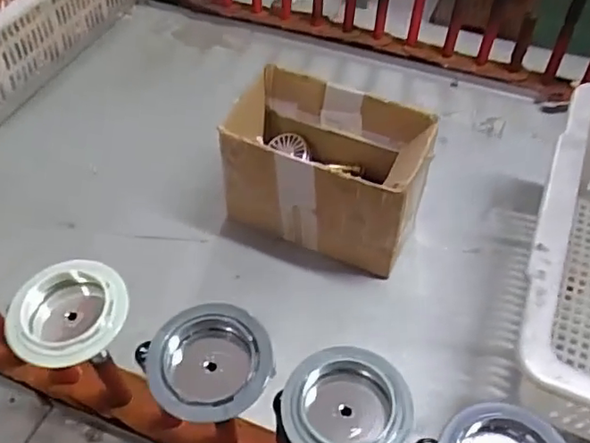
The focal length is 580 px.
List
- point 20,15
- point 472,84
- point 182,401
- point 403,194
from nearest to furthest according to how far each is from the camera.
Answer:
point 182,401 → point 403,194 → point 20,15 → point 472,84

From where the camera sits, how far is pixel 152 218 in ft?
2.359

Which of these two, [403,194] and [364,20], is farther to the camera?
[364,20]

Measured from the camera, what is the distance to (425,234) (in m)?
0.709

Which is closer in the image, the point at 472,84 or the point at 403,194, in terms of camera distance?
the point at 403,194

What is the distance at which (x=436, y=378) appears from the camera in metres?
0.590

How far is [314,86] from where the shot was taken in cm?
64.7

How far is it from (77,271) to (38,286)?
0.027m

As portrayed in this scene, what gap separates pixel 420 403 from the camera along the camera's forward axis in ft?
1.904

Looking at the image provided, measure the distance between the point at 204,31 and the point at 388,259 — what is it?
1.765 ft

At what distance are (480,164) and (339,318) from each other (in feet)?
0.981

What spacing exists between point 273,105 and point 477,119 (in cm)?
31.2

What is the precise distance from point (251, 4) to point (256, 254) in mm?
471

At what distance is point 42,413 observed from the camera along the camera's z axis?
1.807 ft

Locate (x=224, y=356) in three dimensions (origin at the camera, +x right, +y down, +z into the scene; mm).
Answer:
(-48, 92, 397)

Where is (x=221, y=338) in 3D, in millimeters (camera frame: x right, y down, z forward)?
(-51, 82, 407)

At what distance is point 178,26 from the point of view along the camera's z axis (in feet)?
3.143

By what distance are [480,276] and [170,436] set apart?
38.0 cm

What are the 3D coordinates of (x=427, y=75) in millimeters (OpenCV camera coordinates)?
(200, -220, 880)

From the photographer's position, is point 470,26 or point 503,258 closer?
point 503,258

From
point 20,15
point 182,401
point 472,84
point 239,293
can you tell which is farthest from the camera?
point 472,84

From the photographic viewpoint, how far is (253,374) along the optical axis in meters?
0.376

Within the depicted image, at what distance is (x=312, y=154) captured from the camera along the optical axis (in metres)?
0.719
